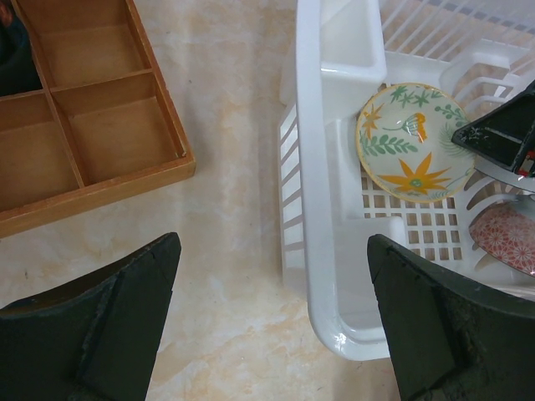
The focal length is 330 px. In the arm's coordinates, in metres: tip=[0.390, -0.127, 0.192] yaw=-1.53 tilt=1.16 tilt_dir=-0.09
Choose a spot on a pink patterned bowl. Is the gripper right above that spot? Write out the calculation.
Pink patterned bowl: at (506, 238)
Spot straight below the gripper: (226, 267)
Error right in the picture: about 0.265 m
Error up in the picture: about 0.028 m
Picture right, in the arm's axes = (cos(yaw), sin(yaw)) = (cos(-1.53), sin(-1.53)) = (0.041, -0.999)
Picture up, in the arm's axes = (-sin(yaw), cos(yaw)) = (0.999, 0.041)
Move = error right * picture right + error up * picture up = 0.265 * (0.041, -0.999) + 0.028 * (0.999, 0.041) = (0.039, -0.264) m
Goal = tip + move = (0.390, -0.127) + (0.039, -0.264) = (0.429, -0.391) m
Distance to move = sqrt(0.039^2 + (-0.264)^2) = 0.267 m
Lined up (within 0.02 m)? 0.267 >= 0.02, so no
